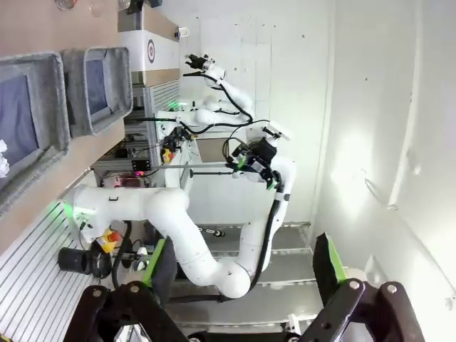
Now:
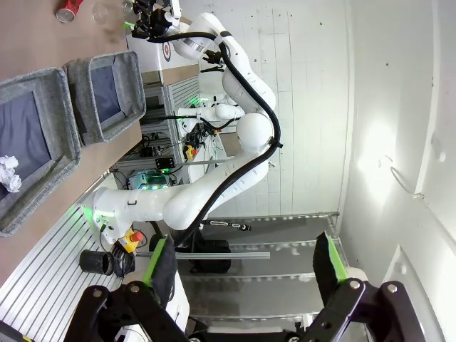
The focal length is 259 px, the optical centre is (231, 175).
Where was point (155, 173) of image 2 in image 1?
[130, 175]
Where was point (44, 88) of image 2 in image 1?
[38, 73]
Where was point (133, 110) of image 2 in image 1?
[120, 106]
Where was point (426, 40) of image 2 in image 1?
[407, 57]
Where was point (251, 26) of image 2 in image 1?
[234, 34]
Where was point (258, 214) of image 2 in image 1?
[231, 221]
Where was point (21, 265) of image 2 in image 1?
[0, 259]
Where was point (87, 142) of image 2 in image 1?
[74, 135]
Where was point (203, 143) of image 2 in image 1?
[180, 148]
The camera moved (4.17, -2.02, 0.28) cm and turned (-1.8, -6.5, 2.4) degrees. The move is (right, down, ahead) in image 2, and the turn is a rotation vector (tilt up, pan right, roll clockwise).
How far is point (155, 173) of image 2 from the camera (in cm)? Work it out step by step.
In image 1: (130, 175)
Lens distortion: too large to triangulate
Depth by eye ~ 252.2 cm
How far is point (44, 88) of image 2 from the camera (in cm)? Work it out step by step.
In image 1: (38, 73)
Lens distortion: too large to triangulate
Depth by eye ~ 42.5 cm
